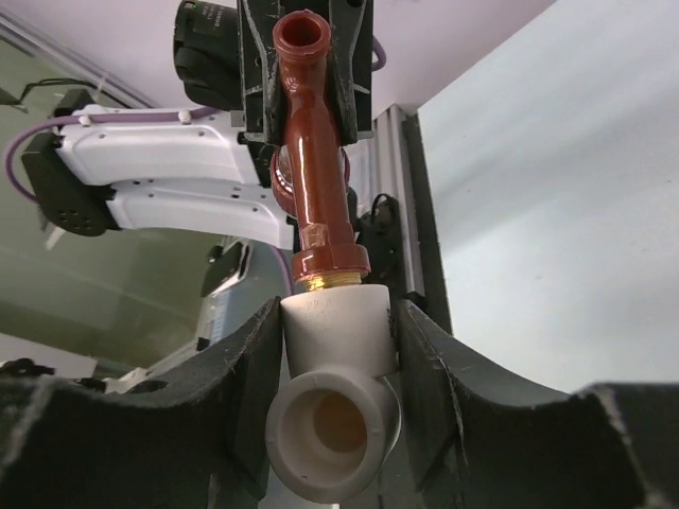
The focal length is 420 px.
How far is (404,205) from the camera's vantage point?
551mm

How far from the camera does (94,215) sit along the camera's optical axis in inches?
16.28

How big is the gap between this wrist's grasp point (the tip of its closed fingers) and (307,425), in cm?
4.7

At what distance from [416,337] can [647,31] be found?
0.48 meters

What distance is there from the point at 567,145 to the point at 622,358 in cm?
22.3

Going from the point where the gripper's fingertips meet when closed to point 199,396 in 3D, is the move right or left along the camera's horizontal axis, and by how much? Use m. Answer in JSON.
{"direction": "left", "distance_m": 0.021}

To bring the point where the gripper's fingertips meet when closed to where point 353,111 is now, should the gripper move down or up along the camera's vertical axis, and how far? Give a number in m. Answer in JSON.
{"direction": "up", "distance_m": 0.072}

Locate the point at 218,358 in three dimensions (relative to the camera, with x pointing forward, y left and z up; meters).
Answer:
(0.088, 0.027, -0.022)

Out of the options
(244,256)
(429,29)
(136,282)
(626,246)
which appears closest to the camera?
(626,246)

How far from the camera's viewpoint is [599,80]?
0.42 m

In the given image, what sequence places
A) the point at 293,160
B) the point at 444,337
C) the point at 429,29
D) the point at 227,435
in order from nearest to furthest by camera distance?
the point at 227,435
the point at 444,337
the point at 293,160
the point at 429,29

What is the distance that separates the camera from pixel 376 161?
65.5 cm

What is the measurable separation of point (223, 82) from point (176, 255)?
1.11 m

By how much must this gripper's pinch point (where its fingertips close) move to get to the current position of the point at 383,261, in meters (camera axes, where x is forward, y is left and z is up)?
(0.364, -0.050, 0.012)

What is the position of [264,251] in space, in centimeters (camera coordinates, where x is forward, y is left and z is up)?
(82.6, 15.8, 1.1)

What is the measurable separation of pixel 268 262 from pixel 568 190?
21.24 inches

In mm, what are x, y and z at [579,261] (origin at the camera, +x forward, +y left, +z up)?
(358, -205, -4)

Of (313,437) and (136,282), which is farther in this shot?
(136,282)

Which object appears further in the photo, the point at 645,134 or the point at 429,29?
the point at 429,29

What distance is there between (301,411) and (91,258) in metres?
1.30

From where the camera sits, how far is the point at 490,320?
39.7 cm

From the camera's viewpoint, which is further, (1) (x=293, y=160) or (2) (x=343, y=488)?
(1) (x=293, y=160)

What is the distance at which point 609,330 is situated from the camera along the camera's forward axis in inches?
12.49

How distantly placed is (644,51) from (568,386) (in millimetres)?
333

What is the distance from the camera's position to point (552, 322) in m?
0.35

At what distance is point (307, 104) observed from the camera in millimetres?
150

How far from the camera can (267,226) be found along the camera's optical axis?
1.431ft
